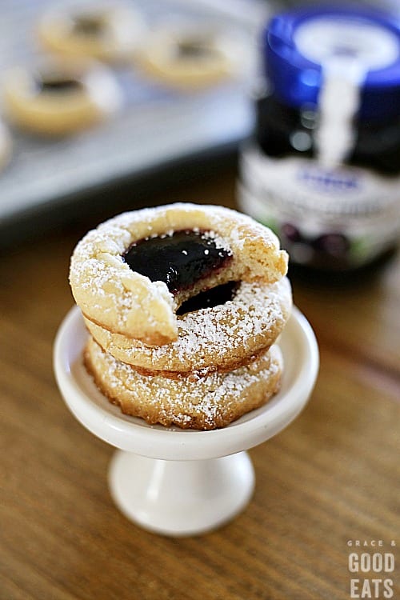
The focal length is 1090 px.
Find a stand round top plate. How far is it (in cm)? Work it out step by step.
Pixel: (177, 437)
Edges: (66, 401), (306, 398)
Span in pixels = √((306 − 66)² + (401 − 398)²) = 240 px
Real span ≈ 7.4 cm
Distance = focal length × real span / span in pixels = 1090 × 7.4 / 240 = 33.6 cm
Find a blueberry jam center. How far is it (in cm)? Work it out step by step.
Pixel: (177, 258)
Edges: (125, 260), (231, 256)
Span in pixels = √((231 − 125)² + (260 − 256)²) = 106 px
Real span ≈ 3.3 cm
Distance = focal length × real span / span in pixels = 1090 × 3.3 / 106 = 33.9 cm
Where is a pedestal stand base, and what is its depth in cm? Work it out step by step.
Pixel: (180, 490)
Edges: (111, 490), (252, 490)
Span in pixels = 252 − 111 = 141 px
Real span ≈ 4.9 cm
Distance = focal length × real span / span in pixels = 1090 × 4.9 / 141 = 37.9 cm
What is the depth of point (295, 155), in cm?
45.7
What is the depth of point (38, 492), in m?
0.385
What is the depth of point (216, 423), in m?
0.333
